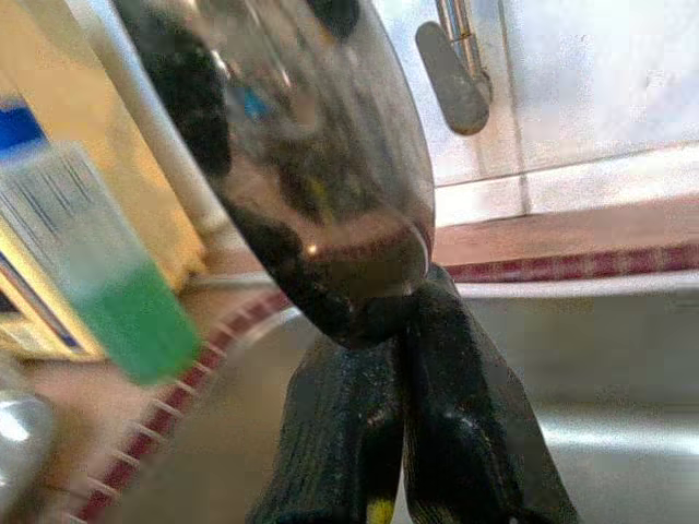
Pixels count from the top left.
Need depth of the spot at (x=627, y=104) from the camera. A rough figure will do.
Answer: approximately 0.28 metres
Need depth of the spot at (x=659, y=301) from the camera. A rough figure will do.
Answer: approximately 0.25 metres
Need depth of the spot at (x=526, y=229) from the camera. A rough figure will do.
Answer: approximately 0.33 metres
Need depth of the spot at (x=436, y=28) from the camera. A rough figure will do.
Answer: approximately 0.24 metres
